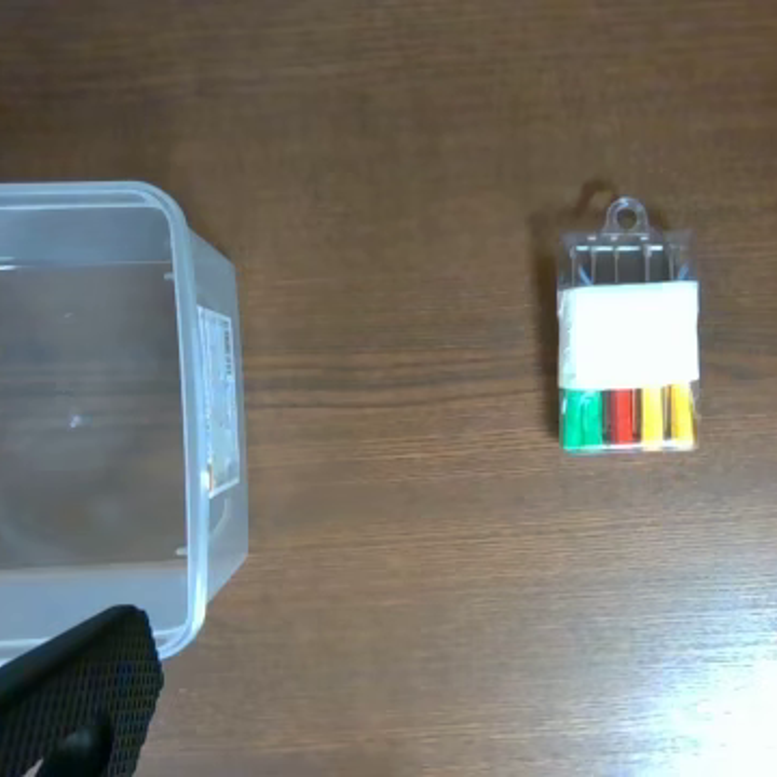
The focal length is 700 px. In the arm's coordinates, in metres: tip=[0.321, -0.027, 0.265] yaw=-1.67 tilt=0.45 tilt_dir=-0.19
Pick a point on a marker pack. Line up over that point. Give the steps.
Marker pack: at (626, 344)
Going straight down, the gripper lands at: (462, 461)
Gap right in the image ~ 0.079 m
Gap up in the image ~ 0.061 m
Image right, in the arm's axes = (cos(yaw), sin(yaw)) = (cos(-1.67), sin(-1.67)) = (-0.099, -0.995)
Image up, in the arm's axes = (-sin(yaw), cos(yaw)) = (0.995, -0.099)
Move = gap right * image right + gap up * image up = 0.079 * (-0.099, -0.995) + 0.061 * (0.995, -0.099) = (0.053, -0.085) m
Goal = tip + move = (0.321, -0.027) + (0.053, -0.085) = (0.374, -0.112) m
Length of the move = sqrt(0.053**2 + (-0.085)**2) = 0.100 m
Lined up before moving (within 0.02 m)? 0.100 >= 0.02, so no
